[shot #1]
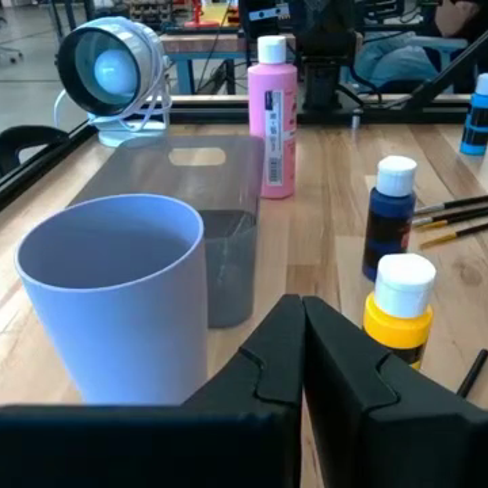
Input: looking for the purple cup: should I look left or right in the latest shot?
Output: left
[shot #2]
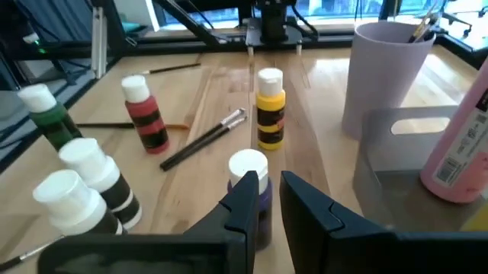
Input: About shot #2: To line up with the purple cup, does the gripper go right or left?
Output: right
